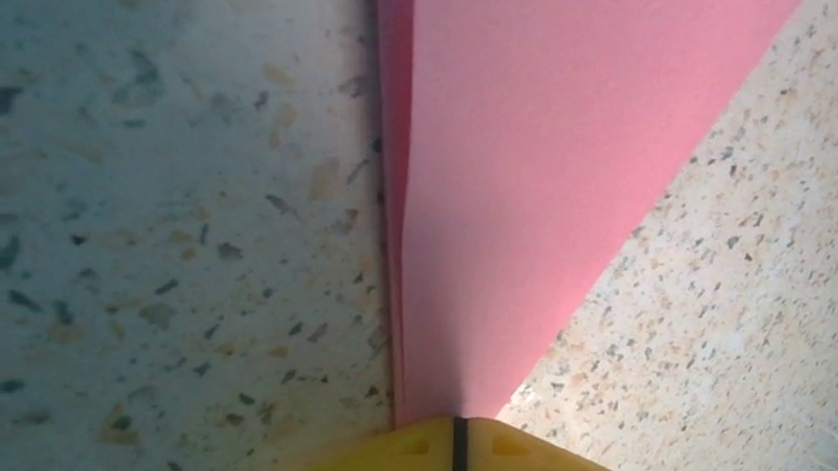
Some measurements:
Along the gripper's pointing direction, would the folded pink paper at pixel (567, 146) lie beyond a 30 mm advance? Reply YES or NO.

NO

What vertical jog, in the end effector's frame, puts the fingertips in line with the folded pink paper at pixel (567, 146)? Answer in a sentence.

The TCP, moving up or down in the tool frame to center on the folded pink paper at pixel (567, 146), needs to go 47 mm up.

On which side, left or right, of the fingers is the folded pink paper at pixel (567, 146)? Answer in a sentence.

The lateral correction needed for the folded pink paper at pixel (567, 146) is to the right.

